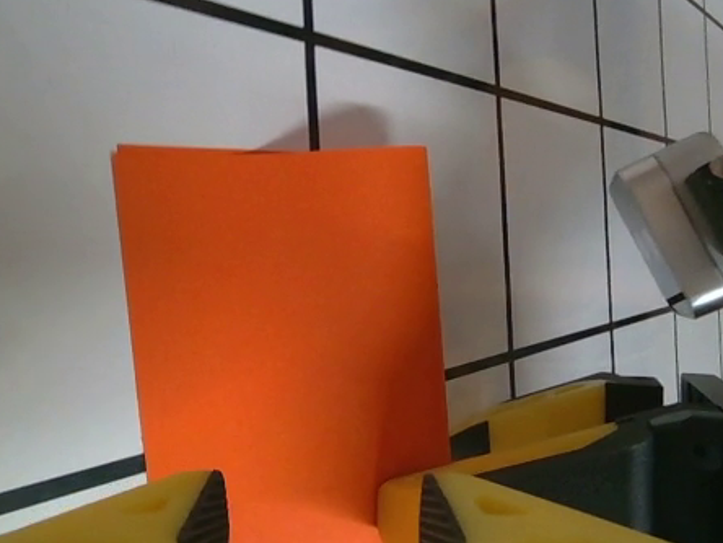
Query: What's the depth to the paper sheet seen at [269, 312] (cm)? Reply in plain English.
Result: In this image, the depth of the paper sheet seen at [269, 312] is roughly 15.4 centimetres.
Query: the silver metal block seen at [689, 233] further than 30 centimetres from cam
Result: no
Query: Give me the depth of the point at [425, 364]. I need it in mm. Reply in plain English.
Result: In camera coordinates, the point at [425, 364] has a depth of 184 millimetres.
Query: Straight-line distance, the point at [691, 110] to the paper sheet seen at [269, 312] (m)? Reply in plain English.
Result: The direct distance between the point at [691, 110] and the paper sheet seen at [269, 312] works out to 0.392 metres.
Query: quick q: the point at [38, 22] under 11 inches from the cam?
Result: yes
